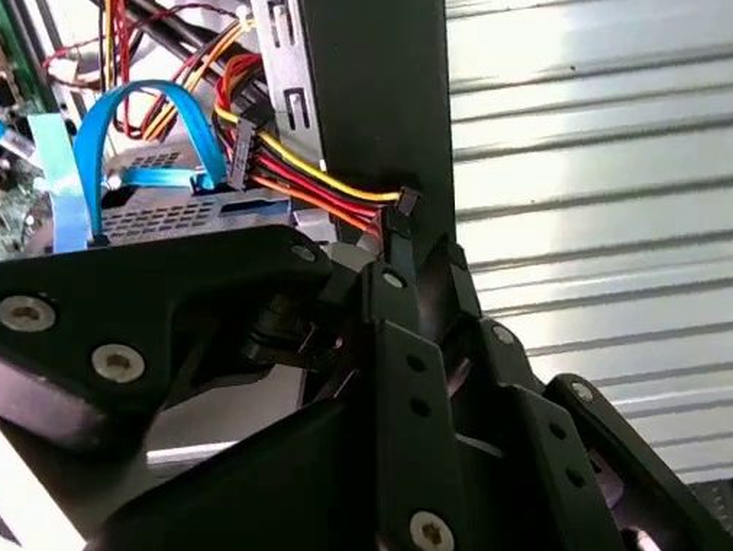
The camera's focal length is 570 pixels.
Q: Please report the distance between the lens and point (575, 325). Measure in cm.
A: The depth is 41.7 cm.
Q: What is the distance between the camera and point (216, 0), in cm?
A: Roughly 28.9 cm.
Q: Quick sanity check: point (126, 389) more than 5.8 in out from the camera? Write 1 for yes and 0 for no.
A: 0
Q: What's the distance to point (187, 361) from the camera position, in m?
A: Looks like 0.096 m.
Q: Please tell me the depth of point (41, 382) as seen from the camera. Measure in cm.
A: About 6.4 cm.
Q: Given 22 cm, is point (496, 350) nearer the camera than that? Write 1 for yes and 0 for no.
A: 1
